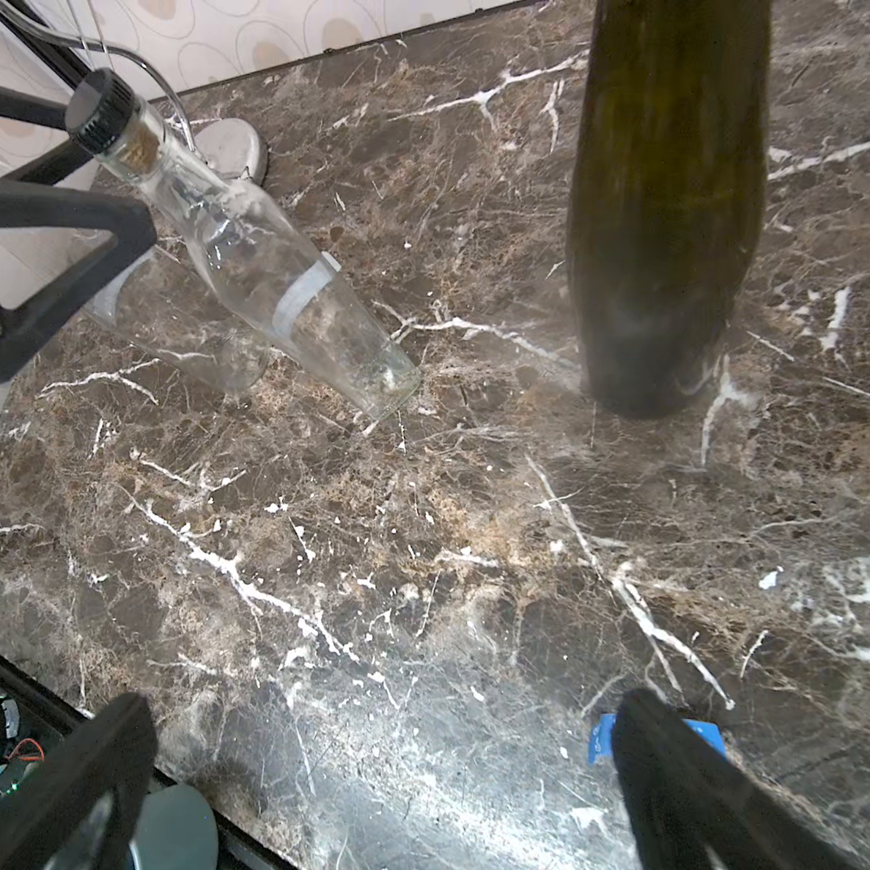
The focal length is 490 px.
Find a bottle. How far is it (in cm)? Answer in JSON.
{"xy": [275, 282], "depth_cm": 25.8}
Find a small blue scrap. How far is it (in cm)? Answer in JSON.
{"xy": [598, 749], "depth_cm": 28.5}
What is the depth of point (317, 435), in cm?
43.4
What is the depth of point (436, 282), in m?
0.424
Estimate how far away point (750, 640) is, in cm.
27.1
